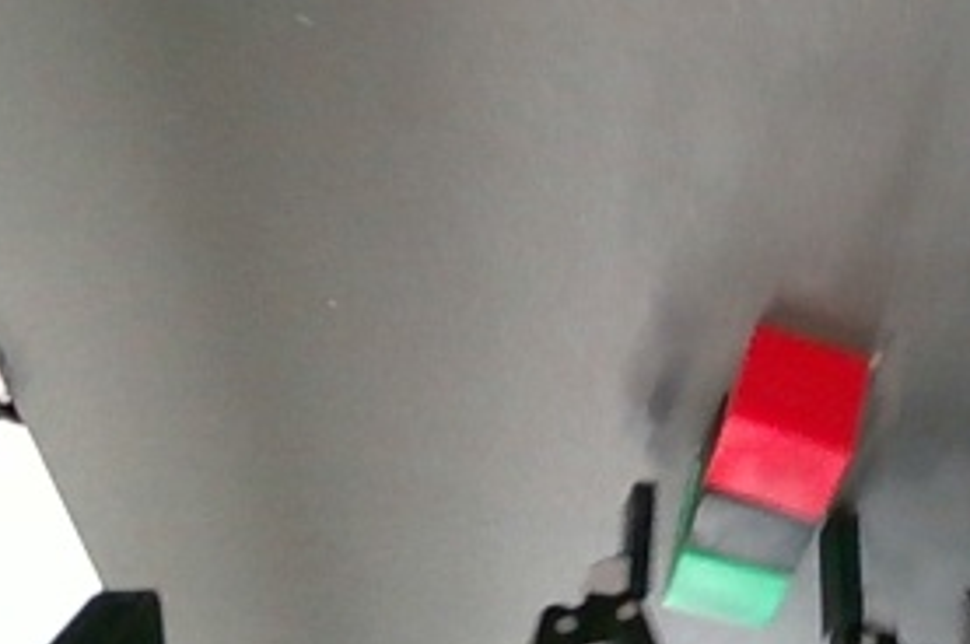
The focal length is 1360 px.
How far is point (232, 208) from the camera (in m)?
0.414
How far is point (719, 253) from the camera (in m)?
0.375
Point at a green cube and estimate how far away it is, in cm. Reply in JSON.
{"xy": [712, 586], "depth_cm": 41.4}
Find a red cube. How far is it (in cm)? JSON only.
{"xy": [782, 446], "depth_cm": 37.0}
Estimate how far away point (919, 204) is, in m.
0.346
